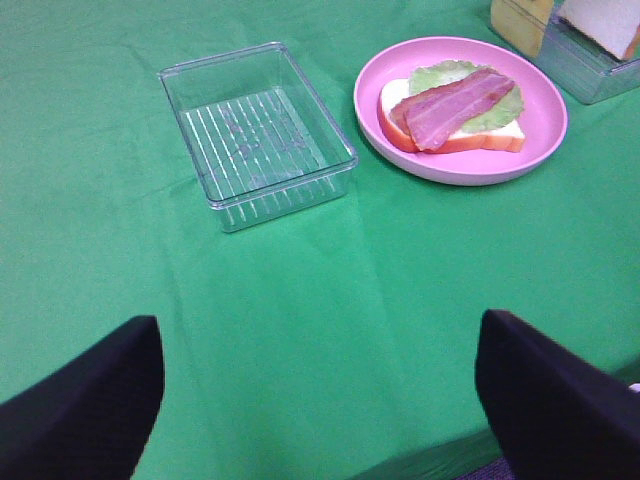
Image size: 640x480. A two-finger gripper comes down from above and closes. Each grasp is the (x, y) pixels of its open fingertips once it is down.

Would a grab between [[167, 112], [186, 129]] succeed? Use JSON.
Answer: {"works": false, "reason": "too_narrow"}

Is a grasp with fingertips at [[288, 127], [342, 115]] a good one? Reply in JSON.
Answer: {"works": true}

